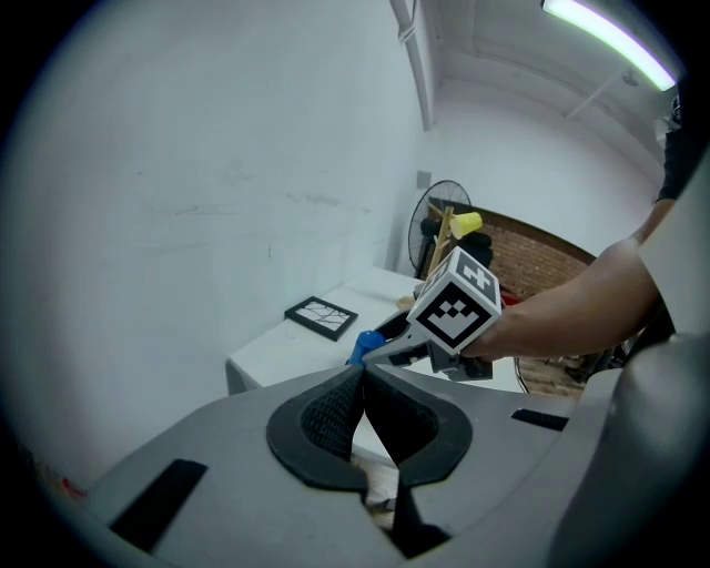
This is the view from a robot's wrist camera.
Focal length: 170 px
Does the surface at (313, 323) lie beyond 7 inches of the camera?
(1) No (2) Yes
(2) Yes
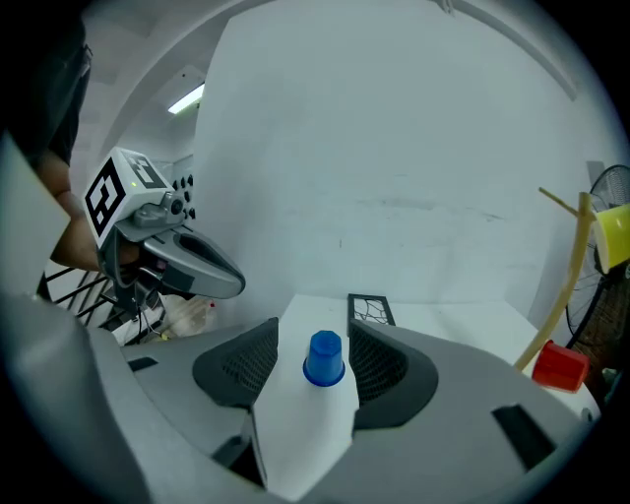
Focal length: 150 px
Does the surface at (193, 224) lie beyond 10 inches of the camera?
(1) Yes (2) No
(1) Yes
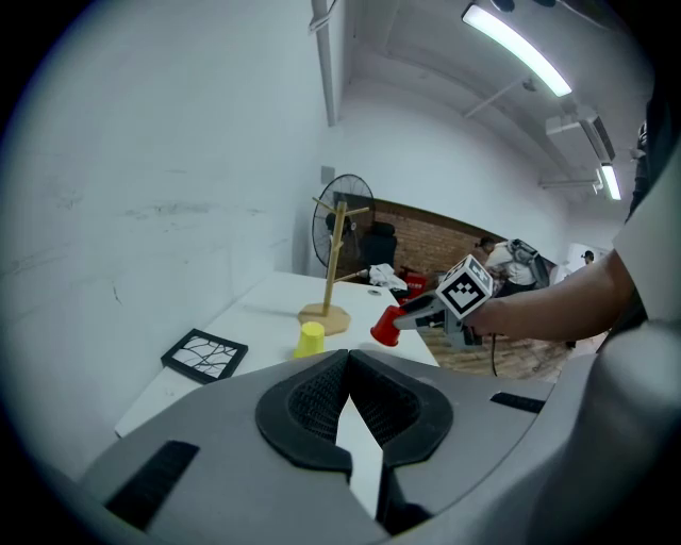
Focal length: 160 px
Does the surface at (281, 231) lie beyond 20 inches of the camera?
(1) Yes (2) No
(1) Yes
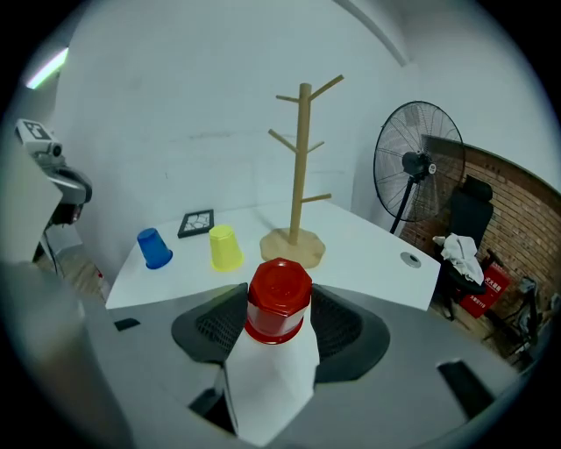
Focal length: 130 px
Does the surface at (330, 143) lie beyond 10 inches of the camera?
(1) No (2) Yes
(2) Yes
